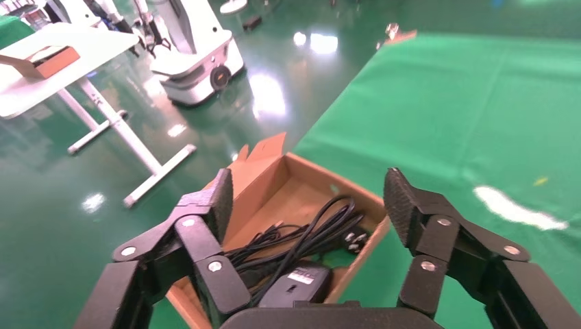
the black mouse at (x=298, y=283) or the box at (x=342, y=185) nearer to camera The black mouse, it seems.
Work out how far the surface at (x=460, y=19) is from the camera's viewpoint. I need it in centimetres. Its depth is about 209.1 cm.
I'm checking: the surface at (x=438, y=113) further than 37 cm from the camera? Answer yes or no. Yes.
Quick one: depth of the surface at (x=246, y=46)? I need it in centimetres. I'd estimate 273.8 cm.
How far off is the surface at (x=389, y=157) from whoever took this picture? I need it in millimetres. Somewhere near 467 mm.
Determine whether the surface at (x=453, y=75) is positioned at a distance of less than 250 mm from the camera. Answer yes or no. No.
